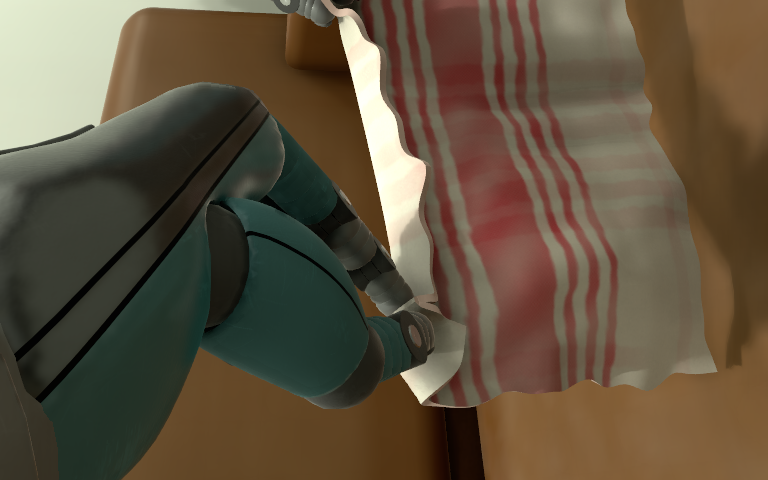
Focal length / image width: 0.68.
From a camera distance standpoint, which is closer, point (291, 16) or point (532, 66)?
point (532, 66)

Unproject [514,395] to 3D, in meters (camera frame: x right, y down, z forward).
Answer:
(0.113, 0.134, 0.455)

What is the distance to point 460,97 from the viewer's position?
0.882ft

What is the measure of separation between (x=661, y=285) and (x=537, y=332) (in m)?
0.069

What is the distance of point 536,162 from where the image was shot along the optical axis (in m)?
0.251

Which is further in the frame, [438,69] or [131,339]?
[438,69]

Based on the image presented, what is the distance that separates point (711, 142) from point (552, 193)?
0.110 meters

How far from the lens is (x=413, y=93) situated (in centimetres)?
26.4

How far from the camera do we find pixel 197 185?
3.42 inches

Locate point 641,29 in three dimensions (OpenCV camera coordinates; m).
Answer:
(0.165, -0.135, 0.337)

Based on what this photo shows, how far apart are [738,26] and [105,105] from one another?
680 millimetres

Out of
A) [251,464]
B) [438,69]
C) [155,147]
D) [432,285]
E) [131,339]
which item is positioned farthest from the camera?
[251,464]

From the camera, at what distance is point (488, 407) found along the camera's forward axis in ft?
1.638

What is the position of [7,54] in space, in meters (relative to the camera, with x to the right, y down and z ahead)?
(-0.590, -0.291, 0.826)

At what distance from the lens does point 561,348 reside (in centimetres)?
21.7

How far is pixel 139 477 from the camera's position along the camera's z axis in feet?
1.564

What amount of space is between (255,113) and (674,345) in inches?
8.47

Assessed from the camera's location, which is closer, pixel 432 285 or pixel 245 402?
pixel 432 285

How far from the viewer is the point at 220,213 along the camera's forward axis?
0.091 metres

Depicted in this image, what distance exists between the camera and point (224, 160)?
0.326 ft

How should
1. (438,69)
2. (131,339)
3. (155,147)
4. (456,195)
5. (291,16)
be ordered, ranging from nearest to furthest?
1. (131,339)
2. (155,147)
3. (456,195)
4. (438,69)
5. (291,16)

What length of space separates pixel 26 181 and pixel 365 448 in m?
0.488

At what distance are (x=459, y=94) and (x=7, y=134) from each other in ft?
2.544
